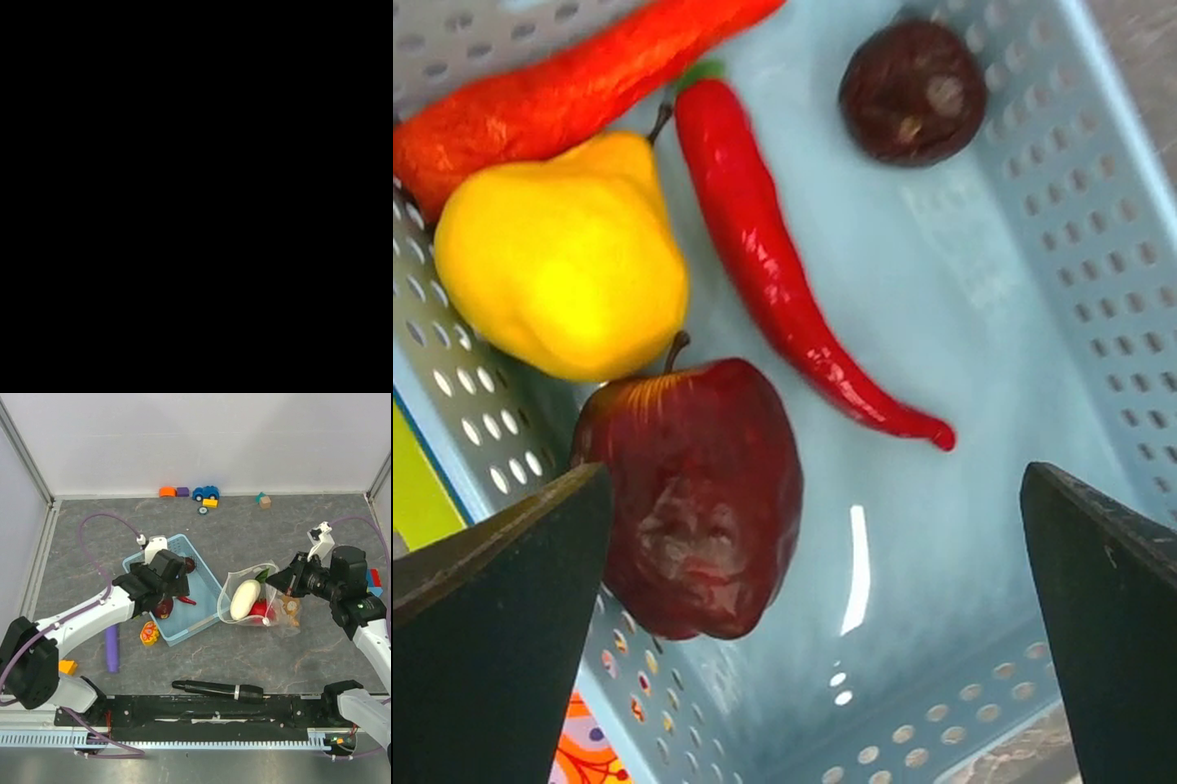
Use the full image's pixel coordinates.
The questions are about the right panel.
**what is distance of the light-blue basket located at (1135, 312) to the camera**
around 230 millimetres

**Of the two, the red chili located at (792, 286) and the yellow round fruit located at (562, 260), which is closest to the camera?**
the yellow round fruit

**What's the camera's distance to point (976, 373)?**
around 275 millimetres

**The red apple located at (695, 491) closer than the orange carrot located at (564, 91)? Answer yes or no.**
yes

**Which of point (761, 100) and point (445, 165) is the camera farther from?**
point (761, 100)

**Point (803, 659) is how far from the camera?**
around 269 millimetres

